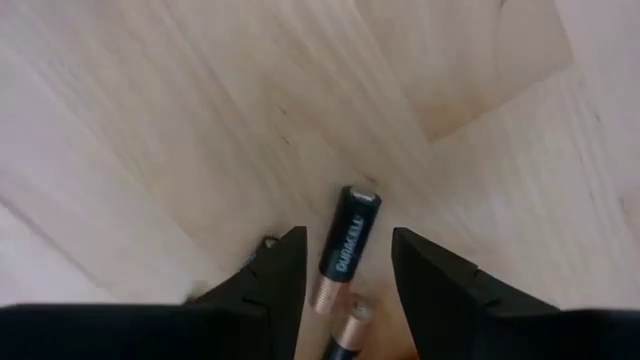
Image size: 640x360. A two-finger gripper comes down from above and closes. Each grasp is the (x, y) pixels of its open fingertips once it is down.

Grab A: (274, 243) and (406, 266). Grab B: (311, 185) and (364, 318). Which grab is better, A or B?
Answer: A

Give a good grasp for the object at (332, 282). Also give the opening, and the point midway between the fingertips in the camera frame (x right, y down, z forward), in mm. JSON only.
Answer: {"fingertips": [[292, 242], [388, 263]], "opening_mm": 36, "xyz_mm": [7, 26, 120]}

